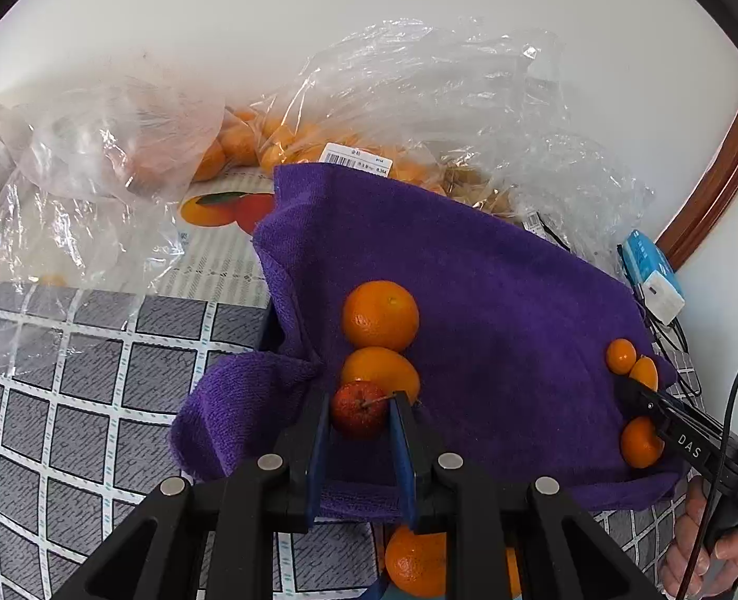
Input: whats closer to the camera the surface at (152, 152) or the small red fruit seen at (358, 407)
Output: the small red fruit seen at (358, 407)
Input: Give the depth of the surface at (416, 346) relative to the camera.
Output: around 7.0 inches
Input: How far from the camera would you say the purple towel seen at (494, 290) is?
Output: around 9.1 inches
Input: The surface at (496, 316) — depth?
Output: around 8.4 inches
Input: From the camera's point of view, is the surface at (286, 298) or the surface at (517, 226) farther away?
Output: the surface at (517, 226)
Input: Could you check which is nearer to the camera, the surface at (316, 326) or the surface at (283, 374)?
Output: the surface at (283, 374)
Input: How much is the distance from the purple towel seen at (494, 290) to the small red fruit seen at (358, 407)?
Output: around 6.5 inches
